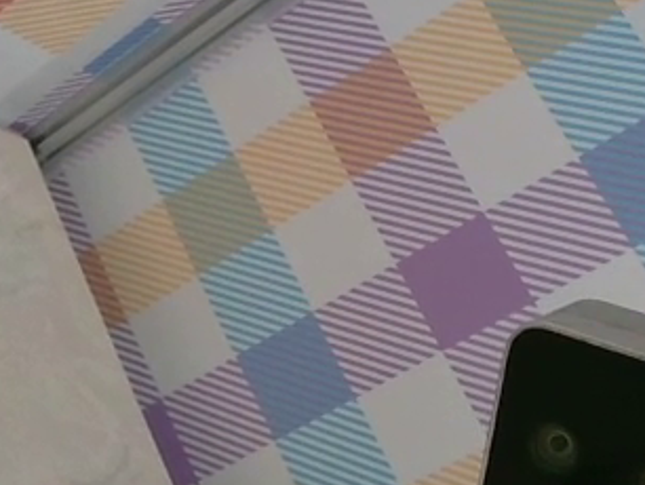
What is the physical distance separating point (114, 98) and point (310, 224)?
241 mm

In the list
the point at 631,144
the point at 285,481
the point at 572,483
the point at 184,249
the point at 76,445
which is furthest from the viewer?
the point at 184,249

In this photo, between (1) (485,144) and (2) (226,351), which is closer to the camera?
(1) (485,144)

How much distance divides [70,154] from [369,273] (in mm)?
345

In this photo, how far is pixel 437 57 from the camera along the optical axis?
2.490 feet

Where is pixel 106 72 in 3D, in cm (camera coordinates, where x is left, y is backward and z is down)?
(21.4, -83.0, -16.7)

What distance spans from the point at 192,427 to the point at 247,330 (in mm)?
109

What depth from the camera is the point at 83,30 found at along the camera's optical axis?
0.763 metres

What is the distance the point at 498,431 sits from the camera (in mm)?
149

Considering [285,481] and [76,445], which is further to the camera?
[285,481]

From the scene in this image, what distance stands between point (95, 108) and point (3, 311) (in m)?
0.284

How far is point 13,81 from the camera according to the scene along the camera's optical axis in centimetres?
77.3

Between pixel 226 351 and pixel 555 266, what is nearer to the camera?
pixel 555 266

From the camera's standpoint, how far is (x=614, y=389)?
0.443 feet

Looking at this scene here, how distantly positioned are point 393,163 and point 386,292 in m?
0.116

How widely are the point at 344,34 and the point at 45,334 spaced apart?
1.265 feet

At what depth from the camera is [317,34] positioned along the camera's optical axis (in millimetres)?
802

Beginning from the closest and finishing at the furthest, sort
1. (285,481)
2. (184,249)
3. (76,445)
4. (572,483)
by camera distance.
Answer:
(572,483) < (76,445) < (285,481) < (184,249)

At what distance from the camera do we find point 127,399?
71.3 cm

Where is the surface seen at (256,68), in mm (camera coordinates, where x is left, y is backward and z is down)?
(65, -818, -167)

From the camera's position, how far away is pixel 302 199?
78.3 cm

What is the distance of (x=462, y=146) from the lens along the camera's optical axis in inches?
29.13

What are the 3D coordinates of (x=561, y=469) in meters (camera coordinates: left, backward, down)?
(-0.042, -0.143, 0.040)
